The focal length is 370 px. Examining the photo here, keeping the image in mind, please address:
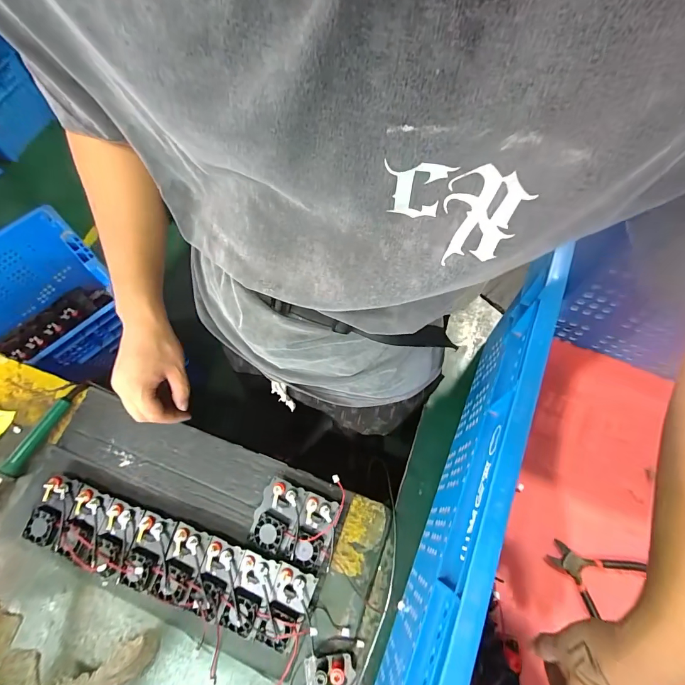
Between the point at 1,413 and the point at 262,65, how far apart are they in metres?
0.686

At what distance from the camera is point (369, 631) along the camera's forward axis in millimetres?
458

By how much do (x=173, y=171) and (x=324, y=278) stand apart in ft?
0.595

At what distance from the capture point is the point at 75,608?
484mm

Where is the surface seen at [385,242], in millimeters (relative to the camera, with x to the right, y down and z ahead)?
(30, -70, 263)

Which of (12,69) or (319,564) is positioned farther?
(12,69)

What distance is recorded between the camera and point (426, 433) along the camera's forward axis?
0.559 m

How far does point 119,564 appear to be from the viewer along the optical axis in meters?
0.482

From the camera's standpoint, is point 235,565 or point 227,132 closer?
point 227,132

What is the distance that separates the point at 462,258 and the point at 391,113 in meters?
0.086

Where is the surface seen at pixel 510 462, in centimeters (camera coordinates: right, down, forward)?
(11.0, 7.8, 24.4)

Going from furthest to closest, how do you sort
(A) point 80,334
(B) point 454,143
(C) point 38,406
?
(A) point 80,334
(C) point 38,406
(B) point 454,143

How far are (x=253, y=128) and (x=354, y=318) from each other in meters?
0.177

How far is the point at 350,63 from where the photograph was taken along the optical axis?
16.0cm

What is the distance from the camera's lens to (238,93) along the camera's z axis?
0.192 metres

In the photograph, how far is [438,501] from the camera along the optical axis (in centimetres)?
47.4

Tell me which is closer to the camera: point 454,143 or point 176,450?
point 454,143

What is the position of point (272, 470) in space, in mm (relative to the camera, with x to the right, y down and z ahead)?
(-100, 183, 536)

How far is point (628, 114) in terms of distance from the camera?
13.6 cm

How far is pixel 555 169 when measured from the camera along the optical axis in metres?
0.162

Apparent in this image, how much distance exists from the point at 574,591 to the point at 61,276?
4.511 ft

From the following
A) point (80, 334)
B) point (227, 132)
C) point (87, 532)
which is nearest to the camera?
point (227, 132)

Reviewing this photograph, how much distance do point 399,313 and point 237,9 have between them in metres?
0.234
